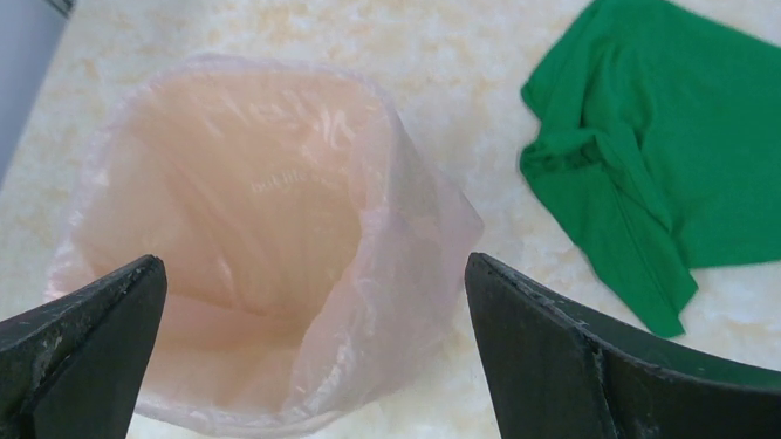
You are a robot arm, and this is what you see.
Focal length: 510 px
gap between jaw tips and the green cloth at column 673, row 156, in meters? A rough figure will do.
0.45
Lateral offset direction of the bag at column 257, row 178 relative to the TCP: left or right?
left
How far does the arm still need to advance before the fingertips are even with the bag, in meters? A rough figure will do.
0.22
